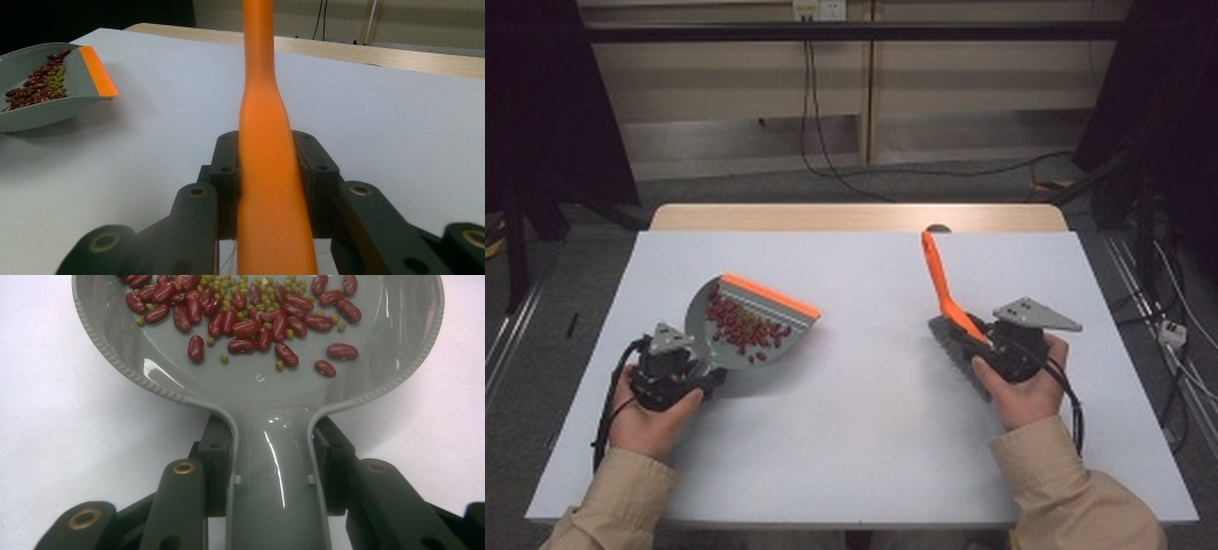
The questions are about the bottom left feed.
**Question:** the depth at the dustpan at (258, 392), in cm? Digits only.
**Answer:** 11.3

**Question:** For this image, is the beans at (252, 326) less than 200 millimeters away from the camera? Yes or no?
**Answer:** yes

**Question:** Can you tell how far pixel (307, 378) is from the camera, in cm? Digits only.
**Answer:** 11.9

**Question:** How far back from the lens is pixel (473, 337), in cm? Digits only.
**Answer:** 18.6

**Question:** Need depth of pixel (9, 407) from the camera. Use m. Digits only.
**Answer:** 0.141

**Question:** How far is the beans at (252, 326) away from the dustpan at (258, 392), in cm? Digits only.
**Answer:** 3.5

